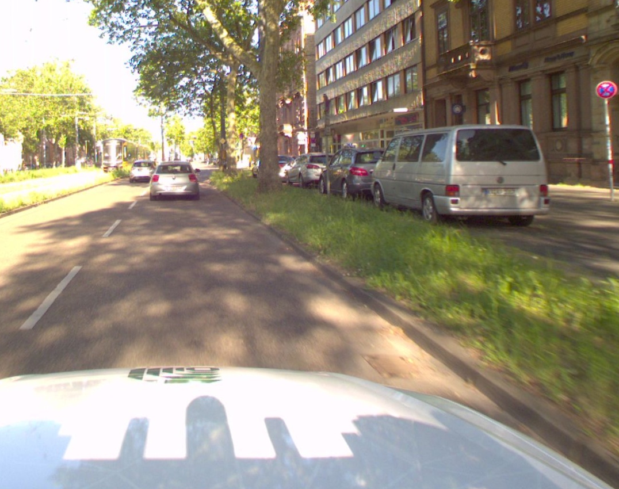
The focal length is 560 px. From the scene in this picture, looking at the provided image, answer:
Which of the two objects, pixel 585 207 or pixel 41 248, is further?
pixel 585 207

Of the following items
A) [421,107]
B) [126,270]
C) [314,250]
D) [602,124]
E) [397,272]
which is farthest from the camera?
[421,107]

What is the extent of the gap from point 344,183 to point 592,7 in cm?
974

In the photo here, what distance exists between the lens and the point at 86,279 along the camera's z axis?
22.2ft

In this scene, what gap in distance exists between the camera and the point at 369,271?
6.84 metres

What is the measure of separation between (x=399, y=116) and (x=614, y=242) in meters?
26.5

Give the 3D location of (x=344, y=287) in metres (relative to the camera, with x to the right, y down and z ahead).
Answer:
(0.33, 0.47, 6.92)

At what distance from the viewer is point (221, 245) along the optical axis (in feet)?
32.1

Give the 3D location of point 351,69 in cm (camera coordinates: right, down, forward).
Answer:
(296, -1312, 4316)

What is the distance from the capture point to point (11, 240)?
976cm

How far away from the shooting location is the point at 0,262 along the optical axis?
7713 mm

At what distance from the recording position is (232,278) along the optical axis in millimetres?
7225

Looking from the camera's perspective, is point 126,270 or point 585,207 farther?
point 585,207

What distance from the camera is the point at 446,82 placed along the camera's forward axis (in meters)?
26.5

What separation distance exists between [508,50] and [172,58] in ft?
61.2

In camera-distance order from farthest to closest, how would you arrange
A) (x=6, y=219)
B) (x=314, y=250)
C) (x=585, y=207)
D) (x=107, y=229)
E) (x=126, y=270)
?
(x=585, y=207), (x=6, y=219), (x=107, y=229), (x=314, y=250), (x=126, y=270)

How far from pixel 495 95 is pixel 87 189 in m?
18.4

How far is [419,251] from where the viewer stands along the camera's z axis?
7.26 meters

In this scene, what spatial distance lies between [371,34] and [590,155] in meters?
21.1

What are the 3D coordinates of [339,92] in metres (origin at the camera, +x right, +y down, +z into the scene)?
(2.21, -12.16, 46.17)

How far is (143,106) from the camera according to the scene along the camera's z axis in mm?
59719

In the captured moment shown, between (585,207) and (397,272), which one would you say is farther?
(585,207)

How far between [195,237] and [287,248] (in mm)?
1994
